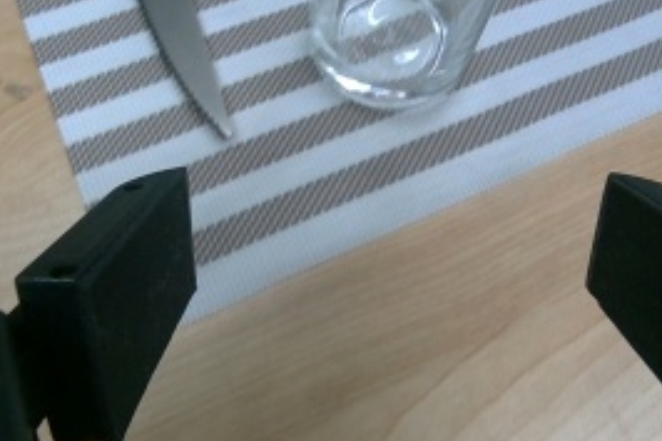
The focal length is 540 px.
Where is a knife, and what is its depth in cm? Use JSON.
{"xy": [170, 6], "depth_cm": 19.7}
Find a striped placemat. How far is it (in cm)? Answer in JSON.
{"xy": [563, 48], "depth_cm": 20.1}
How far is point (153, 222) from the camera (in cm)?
8.5
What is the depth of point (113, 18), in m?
0.198
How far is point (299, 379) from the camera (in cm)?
15.8
